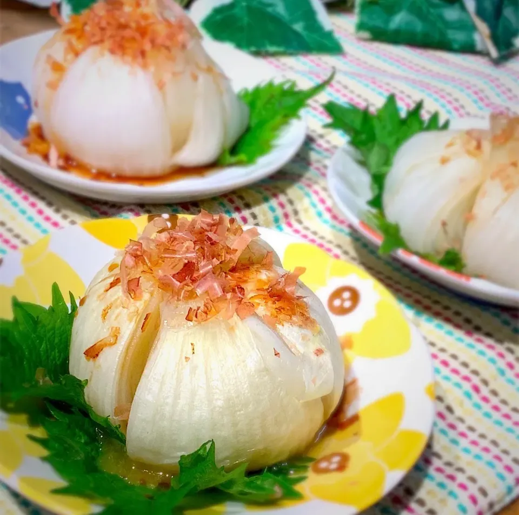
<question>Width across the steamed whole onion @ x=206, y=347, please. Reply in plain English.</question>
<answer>Width-wise, the steamed whole onion @ x=206, y=347 comes in at 7.5 cm.</answer>
